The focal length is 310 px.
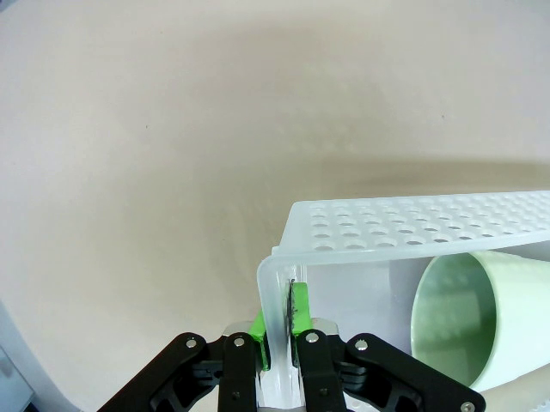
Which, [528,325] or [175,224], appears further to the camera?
[175,224]

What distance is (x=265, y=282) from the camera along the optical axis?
108mm

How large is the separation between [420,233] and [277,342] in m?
0.07

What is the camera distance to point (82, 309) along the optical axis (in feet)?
0.88

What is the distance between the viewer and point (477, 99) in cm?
14.7

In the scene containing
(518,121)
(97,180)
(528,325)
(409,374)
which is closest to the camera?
(409,374)

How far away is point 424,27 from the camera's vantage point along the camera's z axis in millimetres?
138

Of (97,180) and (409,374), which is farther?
(97,180)

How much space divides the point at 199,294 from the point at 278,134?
13.5cm

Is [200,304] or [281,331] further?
[200,304]

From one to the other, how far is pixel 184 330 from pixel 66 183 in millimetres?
159

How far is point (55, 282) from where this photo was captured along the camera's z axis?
262 mm

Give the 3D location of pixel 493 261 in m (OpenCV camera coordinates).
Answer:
(0.107, 0.025, 0.124)

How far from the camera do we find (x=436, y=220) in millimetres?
116

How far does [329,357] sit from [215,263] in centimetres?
14.0

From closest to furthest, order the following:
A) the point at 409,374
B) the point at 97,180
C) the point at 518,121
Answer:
the point at 409,374
the point at 518,121
the point at 97,180

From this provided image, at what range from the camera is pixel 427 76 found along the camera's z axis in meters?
0.15

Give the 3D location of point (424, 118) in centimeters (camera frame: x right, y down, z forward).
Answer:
(8.5, -5.3, 15.8)

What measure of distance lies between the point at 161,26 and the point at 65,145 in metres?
0.12

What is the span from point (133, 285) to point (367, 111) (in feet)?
0.73

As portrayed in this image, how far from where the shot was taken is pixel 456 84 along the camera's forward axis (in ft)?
0.48

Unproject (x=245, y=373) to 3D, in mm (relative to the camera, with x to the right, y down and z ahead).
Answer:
(-9, 49, 85)

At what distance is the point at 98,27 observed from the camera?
0.528ft
